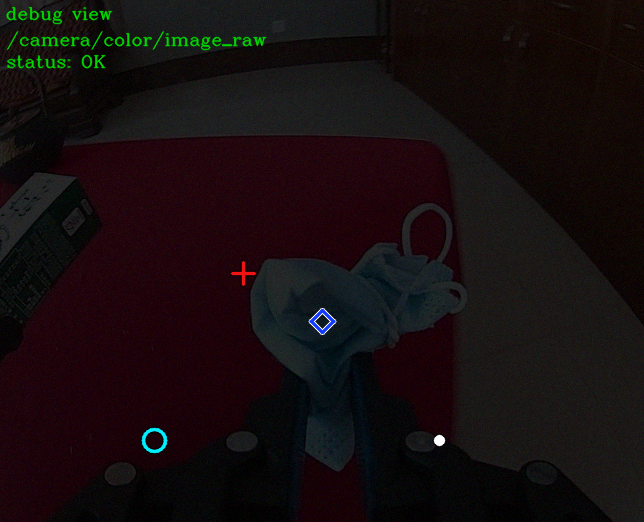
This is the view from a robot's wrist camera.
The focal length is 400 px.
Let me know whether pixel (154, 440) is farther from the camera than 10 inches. No.
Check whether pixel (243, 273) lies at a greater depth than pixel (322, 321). Yes.
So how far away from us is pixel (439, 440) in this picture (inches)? Approx. 3.0 inches.
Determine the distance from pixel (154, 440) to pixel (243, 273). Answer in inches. Approx. 5.8 inches.
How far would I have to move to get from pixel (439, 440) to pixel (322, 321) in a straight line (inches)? Approx. 1.8 inches.
